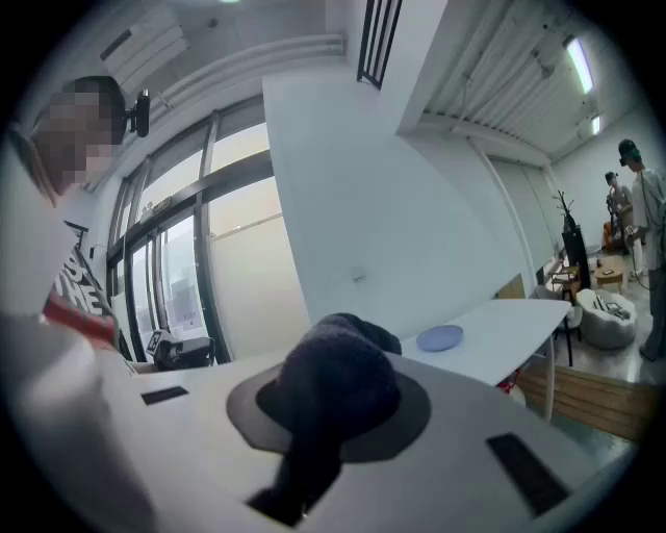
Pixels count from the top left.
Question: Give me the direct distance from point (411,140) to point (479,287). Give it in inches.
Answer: ~57.7 inches

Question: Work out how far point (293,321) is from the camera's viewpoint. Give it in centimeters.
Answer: ~123.1 centimeters

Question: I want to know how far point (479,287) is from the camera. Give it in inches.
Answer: ~39.2 inches

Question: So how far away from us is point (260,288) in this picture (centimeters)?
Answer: ~127.5 centimeters

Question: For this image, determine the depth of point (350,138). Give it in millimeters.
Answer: ~1171 millimeters

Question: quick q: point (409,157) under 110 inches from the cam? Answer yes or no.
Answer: yes

